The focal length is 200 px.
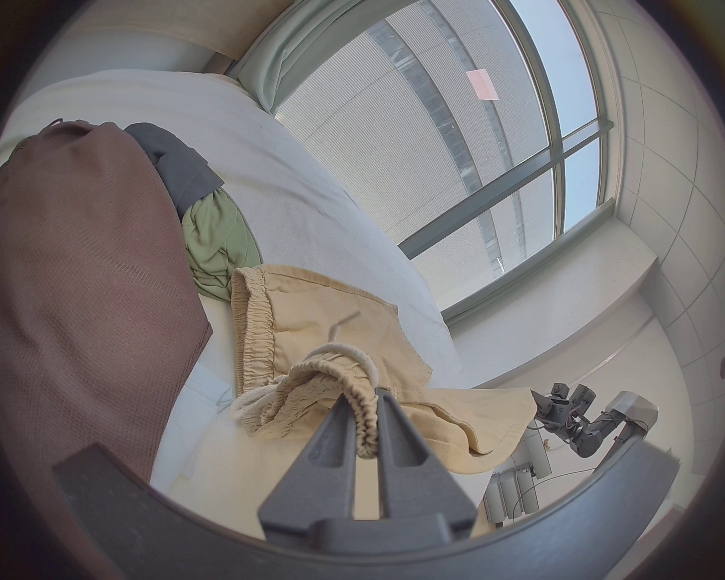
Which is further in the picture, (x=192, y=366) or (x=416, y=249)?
(x=416, y=249)

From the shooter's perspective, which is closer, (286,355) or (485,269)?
(286,355)

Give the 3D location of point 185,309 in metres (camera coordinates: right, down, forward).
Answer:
(-0.151, 0.016, 0.130)

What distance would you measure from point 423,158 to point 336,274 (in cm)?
111.9

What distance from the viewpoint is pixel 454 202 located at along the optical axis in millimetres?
1304

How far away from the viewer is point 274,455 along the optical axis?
0.138 metres

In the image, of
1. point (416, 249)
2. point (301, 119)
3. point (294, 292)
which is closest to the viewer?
point (294, 292)

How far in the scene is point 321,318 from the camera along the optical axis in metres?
0.255

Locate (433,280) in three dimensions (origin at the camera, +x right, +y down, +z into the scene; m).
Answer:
(0.667, -0.099, 1.777)

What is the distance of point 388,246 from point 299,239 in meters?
0.770

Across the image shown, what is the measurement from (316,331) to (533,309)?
7.098 feet

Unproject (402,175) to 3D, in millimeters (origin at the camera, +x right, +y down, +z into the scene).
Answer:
(255, -742, 1123)

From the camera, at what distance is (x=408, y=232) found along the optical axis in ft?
4.753

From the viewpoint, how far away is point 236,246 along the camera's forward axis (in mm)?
189

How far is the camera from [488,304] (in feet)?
5.925

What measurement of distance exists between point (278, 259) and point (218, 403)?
0.208m

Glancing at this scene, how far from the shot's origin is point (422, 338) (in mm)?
678

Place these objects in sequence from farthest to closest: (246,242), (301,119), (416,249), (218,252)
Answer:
(416,249), (301,119), (246,242), (218,252)

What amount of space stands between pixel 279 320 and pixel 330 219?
1.434ft

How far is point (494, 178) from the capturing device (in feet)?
3.797

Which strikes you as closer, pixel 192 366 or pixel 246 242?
pixel 192 366

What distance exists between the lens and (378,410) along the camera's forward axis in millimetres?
67

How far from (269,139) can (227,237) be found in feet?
1.720
